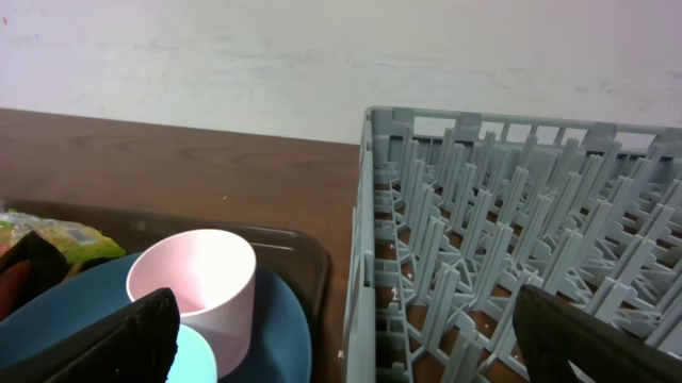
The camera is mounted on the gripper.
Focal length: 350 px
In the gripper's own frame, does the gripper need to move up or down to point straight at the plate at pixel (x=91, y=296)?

down

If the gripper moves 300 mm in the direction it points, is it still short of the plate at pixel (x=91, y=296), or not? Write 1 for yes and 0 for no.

0

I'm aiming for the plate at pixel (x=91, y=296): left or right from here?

left

